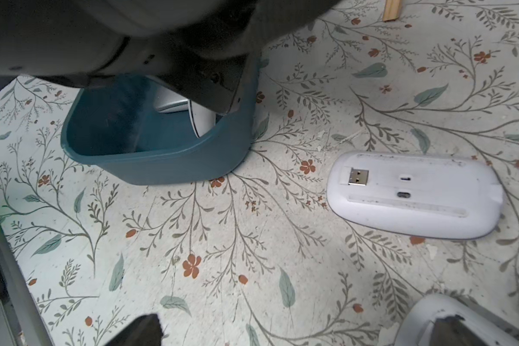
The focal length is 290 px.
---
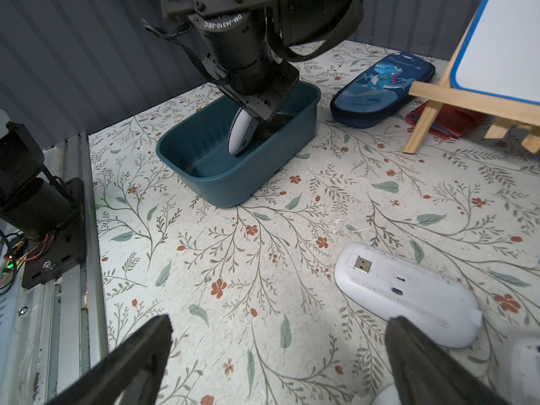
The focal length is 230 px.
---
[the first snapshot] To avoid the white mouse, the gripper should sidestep left.
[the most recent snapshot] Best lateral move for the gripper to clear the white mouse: left.
